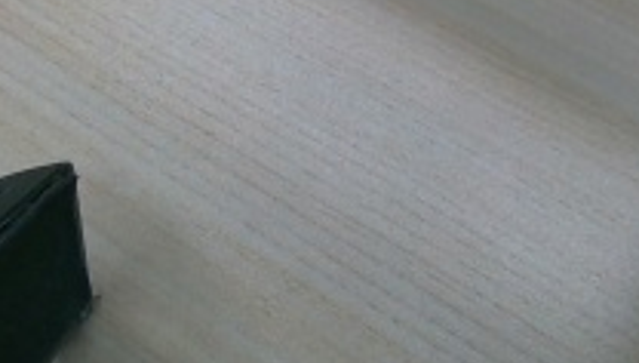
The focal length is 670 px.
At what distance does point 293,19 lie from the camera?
0.395 feet

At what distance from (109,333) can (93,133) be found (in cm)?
3.4

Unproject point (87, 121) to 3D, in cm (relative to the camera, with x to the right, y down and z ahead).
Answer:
(-3.9, -1.0, 11.4)

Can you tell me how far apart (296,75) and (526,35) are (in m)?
0.04

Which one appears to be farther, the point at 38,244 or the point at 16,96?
the point at 16,96

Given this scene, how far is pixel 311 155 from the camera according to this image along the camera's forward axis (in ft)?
0.36

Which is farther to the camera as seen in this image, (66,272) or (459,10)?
(459,10)

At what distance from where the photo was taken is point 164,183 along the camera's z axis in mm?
109

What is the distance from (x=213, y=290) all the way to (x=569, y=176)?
59mm

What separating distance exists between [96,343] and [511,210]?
6.6 centimetres

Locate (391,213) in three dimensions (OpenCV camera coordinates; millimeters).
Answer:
(12, 5, 106)

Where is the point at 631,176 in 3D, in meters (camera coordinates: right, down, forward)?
(0.051, -0.001, 0.107)

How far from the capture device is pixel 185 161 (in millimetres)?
110

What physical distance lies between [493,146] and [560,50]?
2.3 cm

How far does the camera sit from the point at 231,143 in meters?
0.11

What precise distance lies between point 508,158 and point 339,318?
1.50 inches

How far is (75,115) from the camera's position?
0.375 ft

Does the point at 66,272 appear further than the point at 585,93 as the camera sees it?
No

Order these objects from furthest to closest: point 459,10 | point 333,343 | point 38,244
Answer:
point 459,10 > point 333,343 > point 38,244

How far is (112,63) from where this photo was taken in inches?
4.65

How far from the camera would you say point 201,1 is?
0.403ft

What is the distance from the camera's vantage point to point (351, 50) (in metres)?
0.12

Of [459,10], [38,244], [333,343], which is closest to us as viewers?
[38,244]
